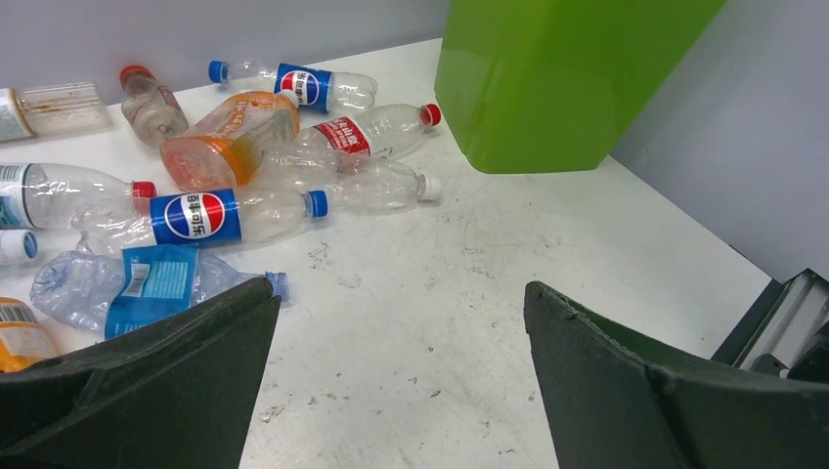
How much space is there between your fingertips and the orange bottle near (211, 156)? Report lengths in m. 0.362 m
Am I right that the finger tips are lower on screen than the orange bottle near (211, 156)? yes
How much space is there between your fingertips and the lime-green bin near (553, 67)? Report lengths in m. 0.430 m
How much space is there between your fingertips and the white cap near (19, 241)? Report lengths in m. 0.407 m
